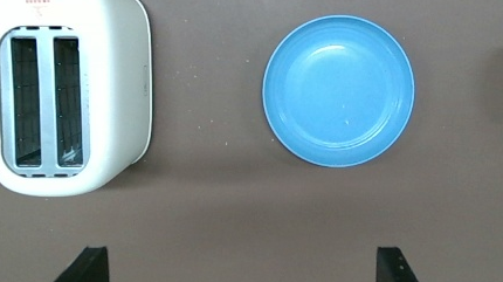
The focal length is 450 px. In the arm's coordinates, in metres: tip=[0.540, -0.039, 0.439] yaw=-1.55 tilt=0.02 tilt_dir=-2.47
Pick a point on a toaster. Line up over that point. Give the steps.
Toaster: at (62, 105)
Where the gripper would land: (261, 96)
Error right in the image: about -0.203 m
Error up in the image: about 0.013 m
Image right, in the arm's axes = (cos(yaw), sin(yaw)) = (cos(-1.55), sin(-1.55)) = (0.021, -1.000)
Image up, in the arm's axes = (-sin(yaw), cos(yaw)) = (1.000, 0.021)
Move = error right * image right + error up * image up = -0.203 * (0.021, -1.000) + 0.013 * (1.000, 0.021) = (0.009, 0.203) m
Goal = tip + move = (0.540, -0.039) + (0.009, 0.203) = (0.549, 0.164) m
Length of the move = sqrt(0.009^2 + 0.203^2) = 0.203 m
Lined up before moving (within 0.02 m)? 0.203 >= 0.02, so no
